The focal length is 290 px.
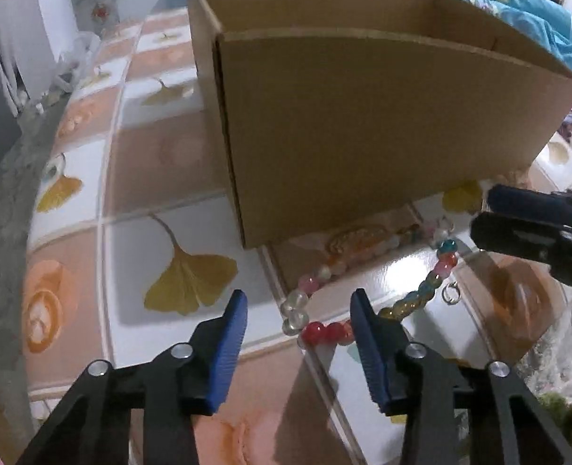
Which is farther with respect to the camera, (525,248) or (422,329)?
(422,329)

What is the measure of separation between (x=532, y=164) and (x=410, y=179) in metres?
0.20

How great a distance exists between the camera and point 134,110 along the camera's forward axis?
9.03 inches

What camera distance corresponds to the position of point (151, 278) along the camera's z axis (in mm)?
145

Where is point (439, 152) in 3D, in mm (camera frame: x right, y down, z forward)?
(84, -44, 140)

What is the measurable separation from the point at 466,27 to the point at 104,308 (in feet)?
1.41

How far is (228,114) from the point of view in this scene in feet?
0.27

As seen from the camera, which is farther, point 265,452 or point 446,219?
point 446,219

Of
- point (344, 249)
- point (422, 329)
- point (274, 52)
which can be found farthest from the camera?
point (344, 249)

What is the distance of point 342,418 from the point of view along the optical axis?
0.369 ft

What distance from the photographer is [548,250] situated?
8.6cm

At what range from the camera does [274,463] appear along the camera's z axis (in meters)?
0.10

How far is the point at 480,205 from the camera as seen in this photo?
0.610 feet

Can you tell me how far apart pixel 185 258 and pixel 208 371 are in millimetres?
89

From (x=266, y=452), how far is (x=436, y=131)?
0.17m

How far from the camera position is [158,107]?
23.1 cm

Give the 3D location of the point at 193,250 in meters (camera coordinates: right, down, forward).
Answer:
(-0.052, 0.010, 0.157)
